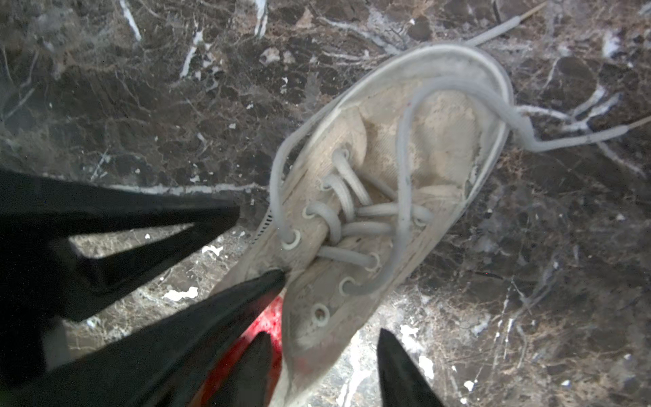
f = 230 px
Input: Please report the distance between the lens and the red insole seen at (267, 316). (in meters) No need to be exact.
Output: 0.10m.
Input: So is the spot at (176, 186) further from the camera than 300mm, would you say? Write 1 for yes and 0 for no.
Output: 0
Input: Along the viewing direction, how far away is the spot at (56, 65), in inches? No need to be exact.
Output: 8in or so.
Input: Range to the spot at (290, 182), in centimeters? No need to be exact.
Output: It's roughly 11cm from the lens.
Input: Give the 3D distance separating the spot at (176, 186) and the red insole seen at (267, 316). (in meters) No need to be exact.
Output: Best guess: 0.15m.
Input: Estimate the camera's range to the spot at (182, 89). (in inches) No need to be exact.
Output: I'd say 8in.
